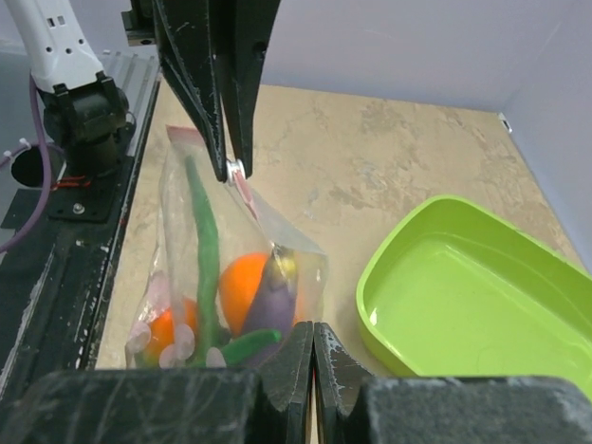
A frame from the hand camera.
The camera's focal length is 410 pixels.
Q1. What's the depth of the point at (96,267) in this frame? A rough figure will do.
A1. 51 cm

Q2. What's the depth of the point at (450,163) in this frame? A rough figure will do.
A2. 75 cm

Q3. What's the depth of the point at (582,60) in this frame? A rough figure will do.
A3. 70 cm

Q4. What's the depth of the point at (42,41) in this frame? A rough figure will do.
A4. 45 cm

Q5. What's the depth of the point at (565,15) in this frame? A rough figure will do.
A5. 74 cm

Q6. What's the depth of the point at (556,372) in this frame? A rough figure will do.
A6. 51 cm

